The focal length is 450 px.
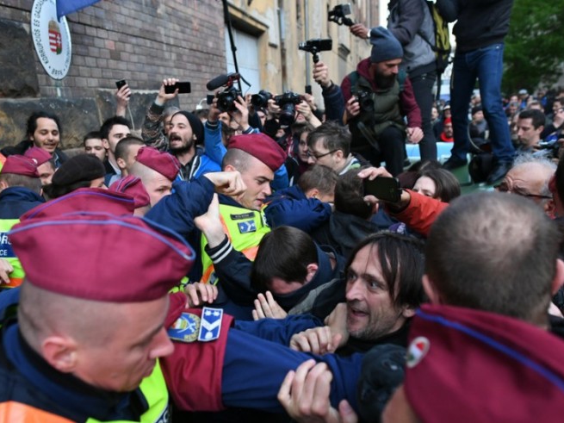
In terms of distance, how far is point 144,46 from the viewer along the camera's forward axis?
684 centimetres

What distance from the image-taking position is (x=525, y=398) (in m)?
0.62

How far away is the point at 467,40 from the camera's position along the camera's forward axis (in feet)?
13.8

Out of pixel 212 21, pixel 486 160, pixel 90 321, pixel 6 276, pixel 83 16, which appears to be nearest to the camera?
pixel 90 321

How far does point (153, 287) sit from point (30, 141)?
383 centimetres

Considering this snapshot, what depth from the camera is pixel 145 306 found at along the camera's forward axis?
952 mm

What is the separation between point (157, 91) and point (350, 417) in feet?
22.0

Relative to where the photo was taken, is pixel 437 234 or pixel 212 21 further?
pixel 212 21

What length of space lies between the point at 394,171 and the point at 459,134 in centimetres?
95

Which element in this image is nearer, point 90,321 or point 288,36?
point 90,321

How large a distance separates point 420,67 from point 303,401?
4272mm

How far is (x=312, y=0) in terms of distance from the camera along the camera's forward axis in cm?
1729

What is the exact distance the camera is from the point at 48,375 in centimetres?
92

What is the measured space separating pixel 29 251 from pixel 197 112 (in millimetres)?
5301

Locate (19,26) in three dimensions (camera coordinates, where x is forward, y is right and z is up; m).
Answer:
(4.35, -2.63, 1.86)

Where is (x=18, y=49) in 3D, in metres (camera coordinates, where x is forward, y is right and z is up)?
(4.32, -2.62, 1.61)

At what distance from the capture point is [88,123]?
525 cm

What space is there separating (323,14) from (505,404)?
20.6 meters

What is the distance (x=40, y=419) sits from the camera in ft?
2.85

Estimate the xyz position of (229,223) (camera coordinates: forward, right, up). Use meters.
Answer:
(2.59, -0.30, -0.07)

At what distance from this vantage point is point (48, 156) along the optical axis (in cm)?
353

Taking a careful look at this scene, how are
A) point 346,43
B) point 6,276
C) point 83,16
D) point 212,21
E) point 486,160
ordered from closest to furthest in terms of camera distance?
1. point 6,276
2. point 486,160
3. point 83,16
4. point 212,21
5. point 346,43

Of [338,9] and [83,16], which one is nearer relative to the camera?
[338,9]
